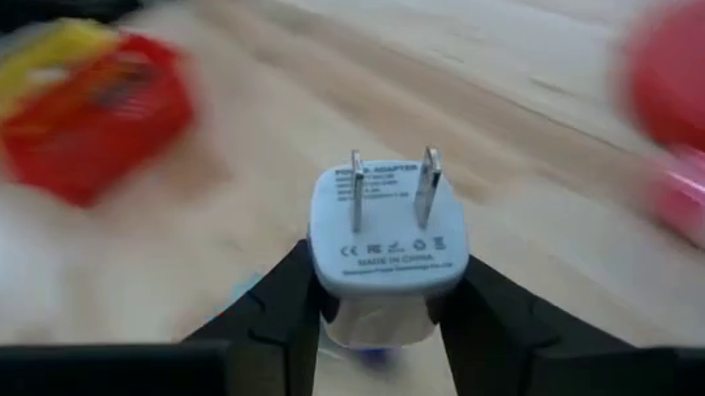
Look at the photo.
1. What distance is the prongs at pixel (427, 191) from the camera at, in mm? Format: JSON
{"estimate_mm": 79}
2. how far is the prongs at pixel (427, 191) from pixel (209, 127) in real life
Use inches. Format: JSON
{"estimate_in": 12.0}
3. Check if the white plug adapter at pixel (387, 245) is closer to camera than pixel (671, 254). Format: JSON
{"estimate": true}
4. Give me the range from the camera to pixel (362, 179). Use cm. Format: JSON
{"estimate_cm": 8.7}
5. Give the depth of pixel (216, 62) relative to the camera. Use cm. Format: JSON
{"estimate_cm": 41.1}
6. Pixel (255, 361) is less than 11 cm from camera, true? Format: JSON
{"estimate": true}
